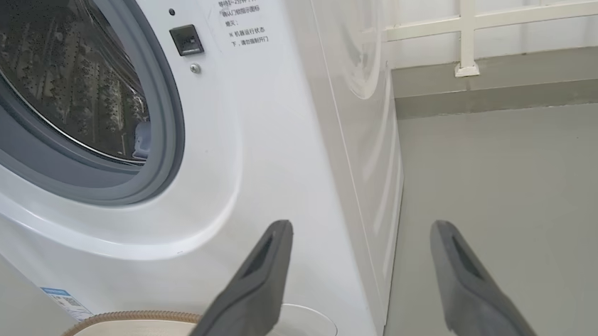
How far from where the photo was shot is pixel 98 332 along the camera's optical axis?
1.749 ft

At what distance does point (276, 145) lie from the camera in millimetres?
299

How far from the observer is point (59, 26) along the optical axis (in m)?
0.601

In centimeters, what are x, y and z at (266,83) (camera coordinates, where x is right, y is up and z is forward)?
(-2.3, 6.3, 26.7)

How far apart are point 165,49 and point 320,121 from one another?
0.451 ft

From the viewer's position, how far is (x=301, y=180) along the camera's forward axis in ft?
1.036

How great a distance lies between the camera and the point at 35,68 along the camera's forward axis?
1.758ft

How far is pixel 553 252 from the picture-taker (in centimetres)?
51.9

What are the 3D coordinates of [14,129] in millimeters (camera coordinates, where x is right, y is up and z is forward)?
(-346, 47, 470)

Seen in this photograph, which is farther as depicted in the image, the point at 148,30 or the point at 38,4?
the point at 38,4

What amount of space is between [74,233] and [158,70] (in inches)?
12.55

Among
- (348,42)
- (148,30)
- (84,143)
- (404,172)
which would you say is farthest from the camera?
(404,172)

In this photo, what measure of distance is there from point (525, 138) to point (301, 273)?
68.0cm

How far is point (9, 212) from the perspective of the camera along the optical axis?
0.506 metres

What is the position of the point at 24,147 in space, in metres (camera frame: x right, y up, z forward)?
(-0.333, 0.025, 0.470)

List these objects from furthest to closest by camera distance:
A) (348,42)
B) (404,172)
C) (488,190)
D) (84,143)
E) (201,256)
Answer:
(404,172) > (488,190) > (84,143) > (201,256) > (348,42)

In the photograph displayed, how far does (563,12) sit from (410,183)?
0.601 m

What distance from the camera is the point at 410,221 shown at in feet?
2.191

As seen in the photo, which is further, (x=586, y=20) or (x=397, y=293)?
(x=586, y=20)

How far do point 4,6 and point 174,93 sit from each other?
0.341 metres

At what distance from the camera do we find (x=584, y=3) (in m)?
0.772

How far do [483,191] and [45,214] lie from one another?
73.4 cm

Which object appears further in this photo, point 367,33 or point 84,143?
point 84,143
